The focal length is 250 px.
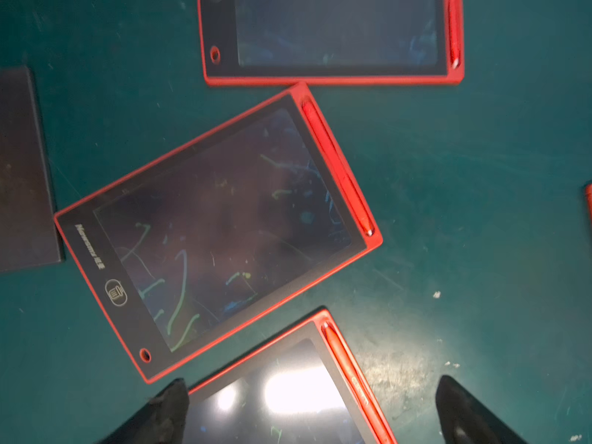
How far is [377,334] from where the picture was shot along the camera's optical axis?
0.203 m

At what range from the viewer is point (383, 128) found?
0.216 m

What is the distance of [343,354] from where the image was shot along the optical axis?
0.199 m

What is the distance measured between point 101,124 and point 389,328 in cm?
27.9

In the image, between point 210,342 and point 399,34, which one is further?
point 399,34

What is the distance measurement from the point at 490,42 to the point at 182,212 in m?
0.301

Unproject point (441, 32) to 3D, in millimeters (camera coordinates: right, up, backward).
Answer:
(127, 153, -220)

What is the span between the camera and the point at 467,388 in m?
0.201

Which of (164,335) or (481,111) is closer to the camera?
(164,335)

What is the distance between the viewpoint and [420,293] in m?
0.206

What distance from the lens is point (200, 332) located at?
0.652 ft

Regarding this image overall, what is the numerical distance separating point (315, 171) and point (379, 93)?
85mm

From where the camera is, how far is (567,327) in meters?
0.207

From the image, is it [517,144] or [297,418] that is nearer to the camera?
[297,418]

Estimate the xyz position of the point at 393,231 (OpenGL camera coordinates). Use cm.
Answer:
(8.4, -0.9, -21.0)

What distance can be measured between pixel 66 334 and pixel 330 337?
20.6cm

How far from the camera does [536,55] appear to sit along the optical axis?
22.4 cm
